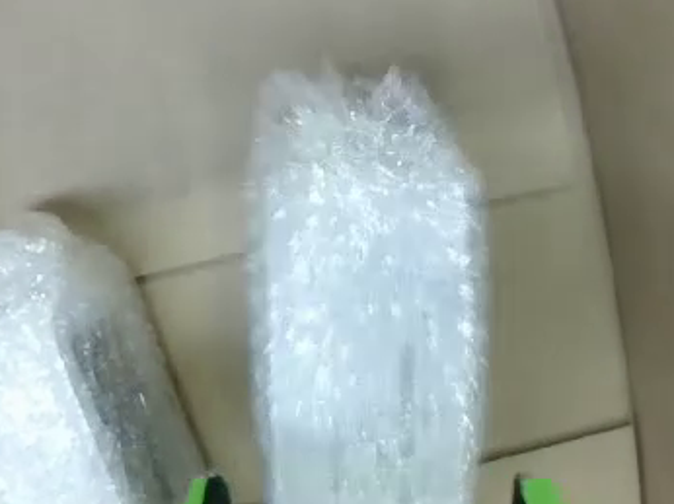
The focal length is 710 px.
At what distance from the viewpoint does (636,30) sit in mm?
172

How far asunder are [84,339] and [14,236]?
0.034m

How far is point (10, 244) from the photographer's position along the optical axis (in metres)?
0.176

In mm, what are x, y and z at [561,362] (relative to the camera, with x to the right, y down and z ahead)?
(80, 39, 240)

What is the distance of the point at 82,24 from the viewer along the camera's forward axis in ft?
0.747

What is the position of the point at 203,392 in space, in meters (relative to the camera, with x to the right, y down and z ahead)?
(-0.047, 0.049, 0.242)

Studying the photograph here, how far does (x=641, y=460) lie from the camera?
9.43 inches

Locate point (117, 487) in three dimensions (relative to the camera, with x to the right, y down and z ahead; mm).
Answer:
(-58, 61, 173)

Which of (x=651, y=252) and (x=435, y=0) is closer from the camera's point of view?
(x=651, y=252)

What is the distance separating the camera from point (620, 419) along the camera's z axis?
0.796ft

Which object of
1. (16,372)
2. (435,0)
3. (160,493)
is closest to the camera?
(16,372)

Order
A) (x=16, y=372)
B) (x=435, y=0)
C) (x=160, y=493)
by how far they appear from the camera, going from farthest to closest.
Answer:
(x=435, y=0)
(x=160, y=493)
(x=16, y=372)

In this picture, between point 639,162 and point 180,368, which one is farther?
point 180,368

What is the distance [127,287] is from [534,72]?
0.502 feet

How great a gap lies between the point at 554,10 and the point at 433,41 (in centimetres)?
4.4

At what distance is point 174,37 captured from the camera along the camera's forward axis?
0.750 ft

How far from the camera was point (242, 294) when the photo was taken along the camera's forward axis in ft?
0.781

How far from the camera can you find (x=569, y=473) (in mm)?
244

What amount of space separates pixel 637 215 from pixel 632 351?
0.055 m

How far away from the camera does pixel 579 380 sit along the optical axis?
0.241 m

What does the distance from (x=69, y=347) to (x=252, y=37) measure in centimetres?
11.8

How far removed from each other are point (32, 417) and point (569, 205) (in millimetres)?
181
